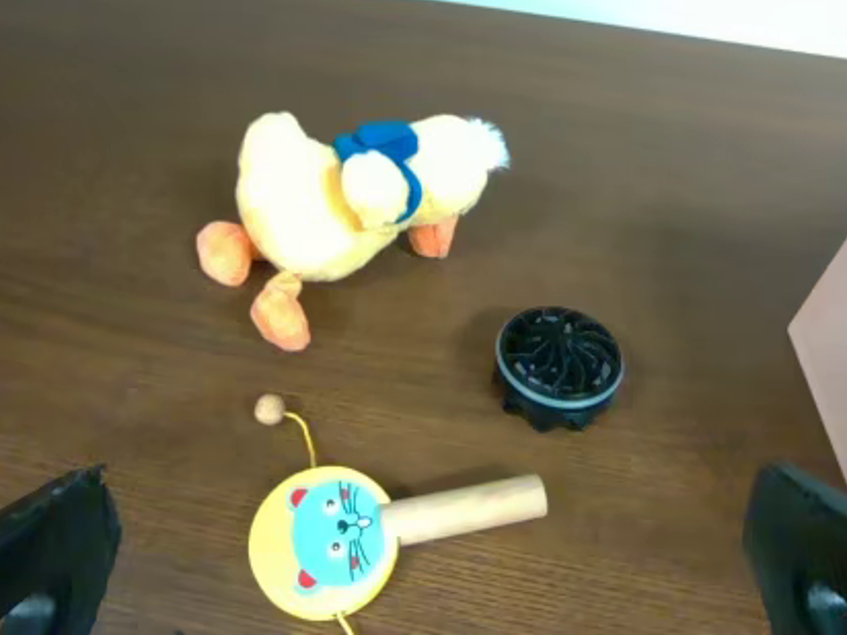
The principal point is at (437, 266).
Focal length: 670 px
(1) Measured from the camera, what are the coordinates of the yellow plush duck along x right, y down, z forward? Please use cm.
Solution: (-4.4, -2.9, 28.0)
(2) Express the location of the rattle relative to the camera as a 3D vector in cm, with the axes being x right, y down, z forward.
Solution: (-3.5, 8.7, 22.1)
